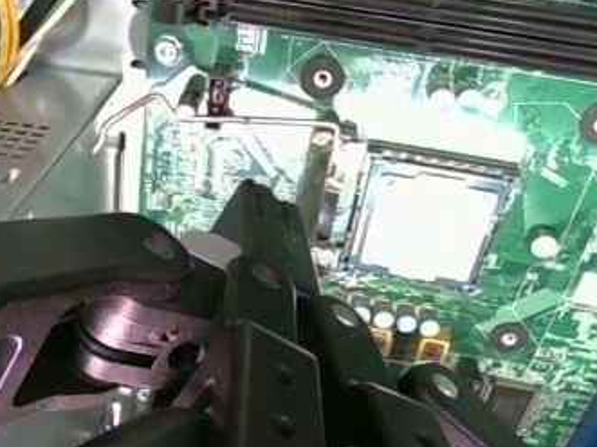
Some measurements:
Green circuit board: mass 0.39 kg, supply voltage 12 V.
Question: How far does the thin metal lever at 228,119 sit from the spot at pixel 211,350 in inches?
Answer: 4.4

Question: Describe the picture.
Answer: A black robotic gripper reaches over a green computer motherboard with a shiny processor in its socket and a thin metal lever beside it.

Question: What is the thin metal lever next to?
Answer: It is next to the processor socket on the green circuit board.

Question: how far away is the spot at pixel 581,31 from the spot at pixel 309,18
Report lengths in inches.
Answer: 2.6

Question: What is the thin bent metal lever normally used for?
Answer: It is used to lock a processor into its socket.

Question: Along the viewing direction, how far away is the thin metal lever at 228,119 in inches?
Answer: 8.1

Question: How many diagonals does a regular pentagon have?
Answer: A regular pentagon has five diagonals.

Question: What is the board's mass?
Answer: 0.39 kg

